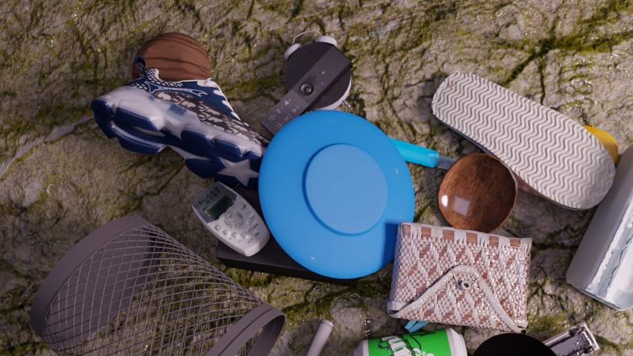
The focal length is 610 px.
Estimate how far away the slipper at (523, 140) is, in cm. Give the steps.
Edges: (434, 94), (610, 188)
Real size across the line of sight ≈ 27.1 cm
Apparent size = √((610 − 434)² + (188 − 94)²) = 200 px
Distance = focal length × real size ÷ apparent size = 610 × 27.1 ÷ 200 = 82.7 cm
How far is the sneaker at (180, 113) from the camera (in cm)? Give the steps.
Edges: (92, 101), (260, 165)
Real size across the line of sight ≈ 24.3 cm
Apparent size = √((260 − 92)² + (165 − 101)²) = 180 px
Distance = focal length × real size ÷ apparent size = 610 × 24.3 ÷ 180 = 82.3 cm
